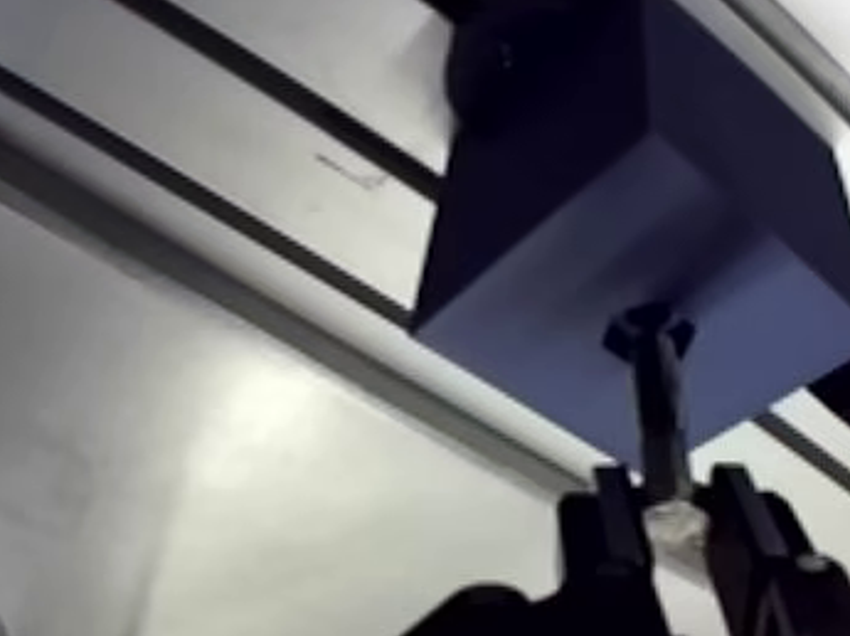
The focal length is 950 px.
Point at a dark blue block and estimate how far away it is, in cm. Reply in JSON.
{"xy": [644, 181], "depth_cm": 16.8}
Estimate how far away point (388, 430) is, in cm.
33.3
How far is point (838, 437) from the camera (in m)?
0.332
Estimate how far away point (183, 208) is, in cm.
27.5
